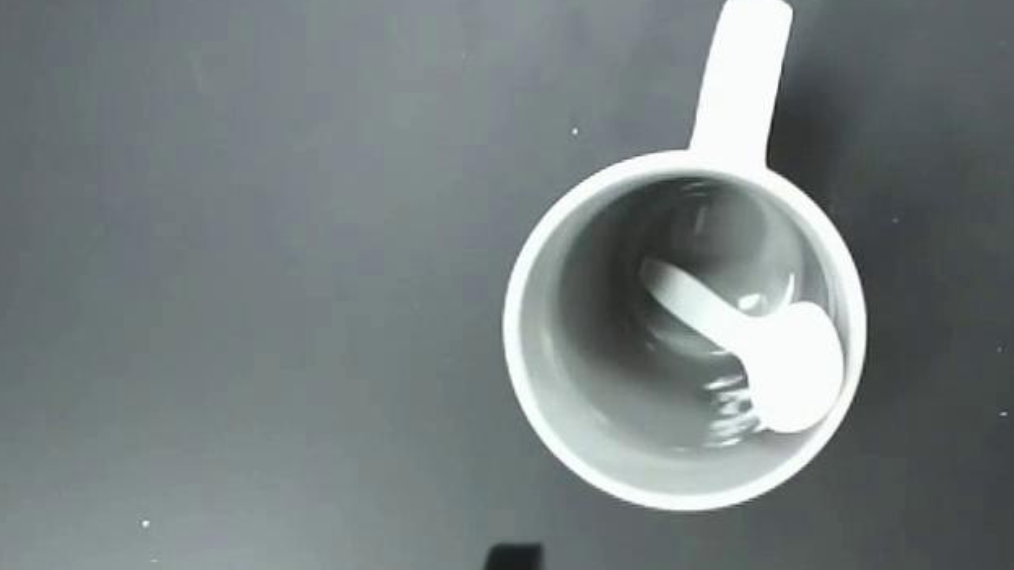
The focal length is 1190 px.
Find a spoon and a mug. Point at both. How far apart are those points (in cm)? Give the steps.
Spoon: pixel (785, 344), depth ≈ 29.1 cm
Mug: pixel (625, 385), depth ≈ 35.3 cm
Difference across the image ≈ 4.1 cm
Depth difference = 35.3 - 29.1 = 6.2 cm
Total distance = √(difference across the image² + depth difference²) = √(4.1² + 6.2²) = 7.4 cm
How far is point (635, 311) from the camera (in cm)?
39.2
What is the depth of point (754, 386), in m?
0.30
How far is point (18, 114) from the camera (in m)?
0.41
